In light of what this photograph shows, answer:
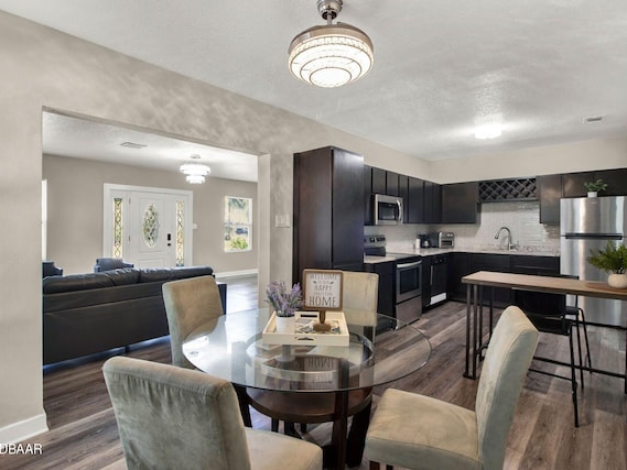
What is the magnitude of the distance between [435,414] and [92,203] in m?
6.94

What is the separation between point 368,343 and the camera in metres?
1.83

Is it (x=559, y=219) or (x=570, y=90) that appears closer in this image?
(x=570, y=90)

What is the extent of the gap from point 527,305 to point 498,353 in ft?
5.44

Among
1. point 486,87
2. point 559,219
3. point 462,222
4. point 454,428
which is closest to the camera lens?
point 454,428

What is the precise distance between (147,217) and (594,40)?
7.39 metres

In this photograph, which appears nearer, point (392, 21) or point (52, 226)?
point (392, 21)

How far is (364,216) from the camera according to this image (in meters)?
4.21

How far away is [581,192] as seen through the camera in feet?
16.1

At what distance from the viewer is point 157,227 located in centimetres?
745

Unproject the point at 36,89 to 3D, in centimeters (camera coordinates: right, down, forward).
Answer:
(-173, -91, 213)

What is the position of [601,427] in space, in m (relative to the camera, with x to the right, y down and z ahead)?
(1.85, 1.24, 2.25)

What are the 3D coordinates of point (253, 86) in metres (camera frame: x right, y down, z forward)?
(-0.53, -1.33, 3.08)

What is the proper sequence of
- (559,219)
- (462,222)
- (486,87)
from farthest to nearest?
(462,222)
(559,219)
(486,87)

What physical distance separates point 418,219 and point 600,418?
12.2ft

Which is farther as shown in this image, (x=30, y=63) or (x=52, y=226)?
(x=52, y=226)

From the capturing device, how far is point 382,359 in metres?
1.65

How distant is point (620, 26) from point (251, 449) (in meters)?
3.13

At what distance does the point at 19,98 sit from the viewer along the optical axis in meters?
2.06

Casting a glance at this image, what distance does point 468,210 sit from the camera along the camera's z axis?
598cm

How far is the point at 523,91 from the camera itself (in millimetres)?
3217

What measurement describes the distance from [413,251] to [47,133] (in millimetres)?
5606

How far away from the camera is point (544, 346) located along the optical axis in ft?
12.4
